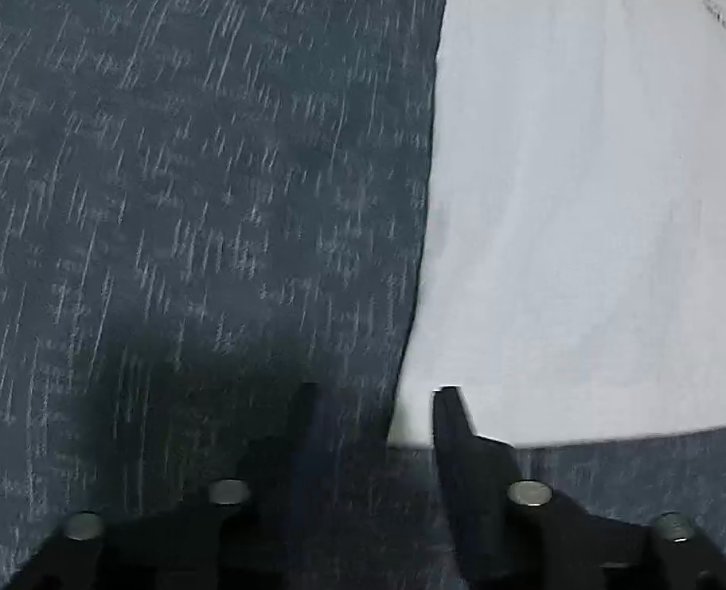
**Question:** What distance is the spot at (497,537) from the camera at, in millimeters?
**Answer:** It's roughly 75mm from the lens.

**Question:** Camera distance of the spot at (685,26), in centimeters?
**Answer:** Its depth is about 31.1cm.

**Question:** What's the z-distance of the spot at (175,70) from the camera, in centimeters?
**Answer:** 15.2cm.

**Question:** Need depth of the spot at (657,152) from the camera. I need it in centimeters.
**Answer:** Roughly 25.1cm from the viewpoint.

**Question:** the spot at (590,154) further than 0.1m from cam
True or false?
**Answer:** True.

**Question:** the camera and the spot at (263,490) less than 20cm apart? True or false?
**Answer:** True.

